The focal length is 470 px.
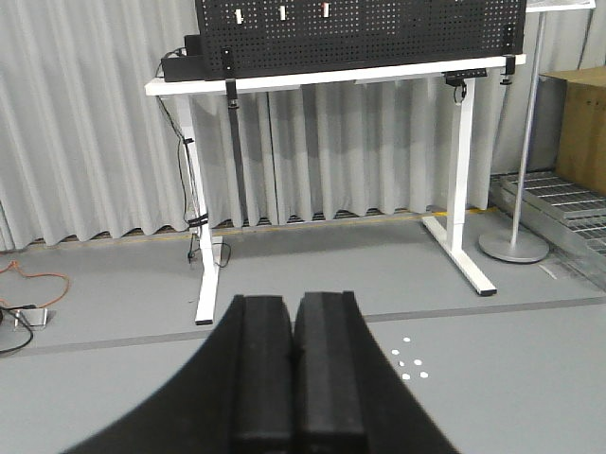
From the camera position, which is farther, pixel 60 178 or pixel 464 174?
pixel 60 178

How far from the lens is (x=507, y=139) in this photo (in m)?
2.461

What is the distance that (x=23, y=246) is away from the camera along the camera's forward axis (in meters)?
2.299

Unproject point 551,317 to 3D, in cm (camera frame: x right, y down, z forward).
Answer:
(87.0, 37.1, 157.8)

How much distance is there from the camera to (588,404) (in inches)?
48.78

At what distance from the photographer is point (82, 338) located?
64.57 inches

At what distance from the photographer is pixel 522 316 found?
5.236ft

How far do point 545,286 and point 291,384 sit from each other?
192.6cm

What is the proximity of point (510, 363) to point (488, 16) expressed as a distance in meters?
1.045

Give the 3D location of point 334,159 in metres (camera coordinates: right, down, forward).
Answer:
(0.209, -0.233, 2.282)

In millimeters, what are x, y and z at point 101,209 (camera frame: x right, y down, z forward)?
(-933, 13, 2303)

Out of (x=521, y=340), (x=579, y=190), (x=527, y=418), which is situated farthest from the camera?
(x=579, y=190)

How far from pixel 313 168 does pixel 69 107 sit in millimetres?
1160

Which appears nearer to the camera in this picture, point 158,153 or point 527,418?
point 527,418

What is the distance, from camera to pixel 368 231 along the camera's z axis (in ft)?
7.494

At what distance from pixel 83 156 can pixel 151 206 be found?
38.5 cm

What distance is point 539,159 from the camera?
2.537 meters

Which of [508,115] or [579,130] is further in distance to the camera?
[508,115]

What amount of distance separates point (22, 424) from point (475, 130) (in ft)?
7.010

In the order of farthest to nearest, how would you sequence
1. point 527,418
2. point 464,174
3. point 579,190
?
point 579,190
point 464,174
point 527,418

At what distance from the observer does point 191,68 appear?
1.432 metres

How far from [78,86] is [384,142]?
4.627 ft

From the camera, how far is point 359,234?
2268 millimetres
